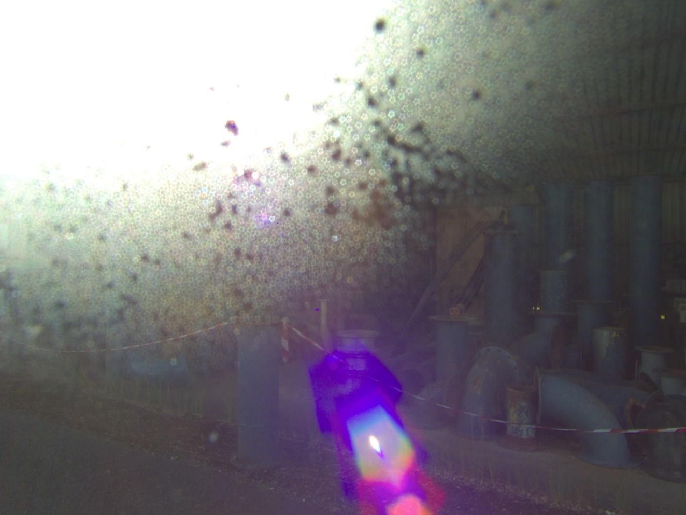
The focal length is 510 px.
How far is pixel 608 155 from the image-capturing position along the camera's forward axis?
13.8 meters

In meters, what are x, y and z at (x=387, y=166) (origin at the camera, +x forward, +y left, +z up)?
(15.89, -1.33, 2.70)

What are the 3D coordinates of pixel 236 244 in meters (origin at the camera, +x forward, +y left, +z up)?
(15.92, 3.41, 0.40)

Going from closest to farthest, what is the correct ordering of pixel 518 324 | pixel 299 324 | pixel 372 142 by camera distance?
pixel 518 324
pixel 299 324
pixel 372 142

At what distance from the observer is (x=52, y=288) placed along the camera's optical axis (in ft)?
26.7

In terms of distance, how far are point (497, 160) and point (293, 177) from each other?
6651mm

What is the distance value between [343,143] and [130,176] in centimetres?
914

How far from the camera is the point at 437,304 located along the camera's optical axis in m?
12.0

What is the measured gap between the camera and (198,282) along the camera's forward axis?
41.2 ft

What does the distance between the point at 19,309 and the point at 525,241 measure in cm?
826

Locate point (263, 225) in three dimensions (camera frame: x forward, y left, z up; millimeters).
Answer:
(22492, 3551, 1373)

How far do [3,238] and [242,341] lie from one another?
23.1 ft

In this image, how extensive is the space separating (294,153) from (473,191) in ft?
22.2

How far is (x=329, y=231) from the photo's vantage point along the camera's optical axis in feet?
68.5

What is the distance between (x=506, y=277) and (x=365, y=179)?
11.5 meters

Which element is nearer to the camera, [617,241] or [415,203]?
[617,241]

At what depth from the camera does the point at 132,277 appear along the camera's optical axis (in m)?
6.38

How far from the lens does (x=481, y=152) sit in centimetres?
1431

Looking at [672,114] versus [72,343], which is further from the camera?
[672,114]

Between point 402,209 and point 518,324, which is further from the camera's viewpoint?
point 402,209

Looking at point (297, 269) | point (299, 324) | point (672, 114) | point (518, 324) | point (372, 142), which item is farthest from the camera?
point (297, 269)

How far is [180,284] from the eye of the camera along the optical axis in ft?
34.9

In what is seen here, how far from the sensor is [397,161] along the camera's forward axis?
15439 mm
